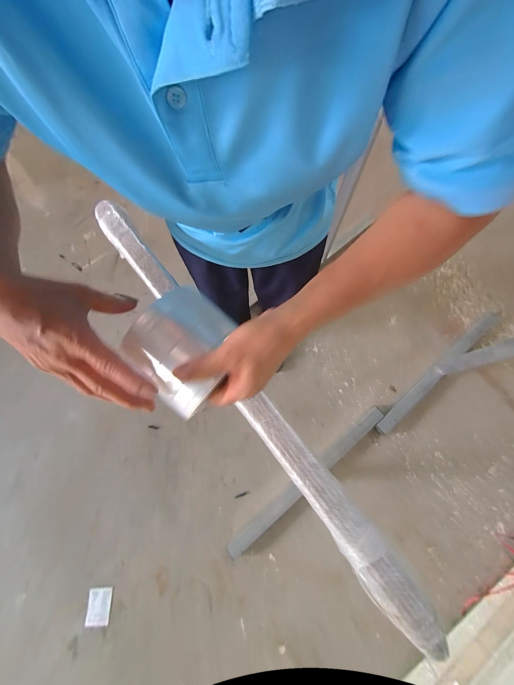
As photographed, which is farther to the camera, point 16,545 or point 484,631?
point 16,545

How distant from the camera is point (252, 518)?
958 millimetres

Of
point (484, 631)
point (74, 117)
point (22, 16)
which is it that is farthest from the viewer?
point (484, 631)

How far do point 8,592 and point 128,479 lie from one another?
47.5 centimetres

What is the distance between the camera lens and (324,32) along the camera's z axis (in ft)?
0.42

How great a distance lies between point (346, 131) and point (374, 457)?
1.12m

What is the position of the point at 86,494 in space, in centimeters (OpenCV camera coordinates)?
(-65.8, 58.5, 99.5)

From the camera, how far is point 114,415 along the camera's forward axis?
1.11 metres

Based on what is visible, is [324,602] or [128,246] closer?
[128,246]

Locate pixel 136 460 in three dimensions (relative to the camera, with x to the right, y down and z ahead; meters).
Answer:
(-0.495, 0.482, 1.060)

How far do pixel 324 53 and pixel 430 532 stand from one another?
4.203 feet

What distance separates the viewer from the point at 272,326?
229 mm

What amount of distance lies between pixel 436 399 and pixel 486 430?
203 mm

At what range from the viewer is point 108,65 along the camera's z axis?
16.0 cm

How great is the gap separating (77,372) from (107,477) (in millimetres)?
1043

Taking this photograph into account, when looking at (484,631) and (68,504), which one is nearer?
(484,631)

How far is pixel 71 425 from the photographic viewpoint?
1.06 meters

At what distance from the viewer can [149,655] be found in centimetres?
81.0

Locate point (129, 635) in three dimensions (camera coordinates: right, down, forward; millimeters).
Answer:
(-415, 955, 842)

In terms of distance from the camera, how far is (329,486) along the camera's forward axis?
1.095 ft

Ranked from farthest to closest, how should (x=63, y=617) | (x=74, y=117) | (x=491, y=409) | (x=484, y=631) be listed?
(x=491, y=409), (x=63, y=617), (x=484, y=631), (x=74, y=117)

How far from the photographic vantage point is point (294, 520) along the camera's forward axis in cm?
96.5

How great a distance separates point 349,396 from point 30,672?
1.39 meters
